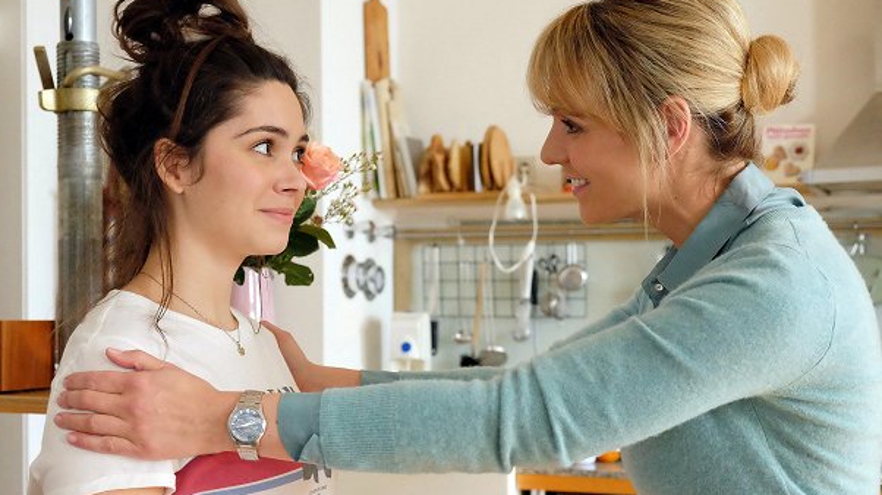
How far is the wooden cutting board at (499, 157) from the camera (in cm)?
391.0
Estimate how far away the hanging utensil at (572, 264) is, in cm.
399.2
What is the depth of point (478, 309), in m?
4.09
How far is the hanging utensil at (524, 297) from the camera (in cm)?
405.5
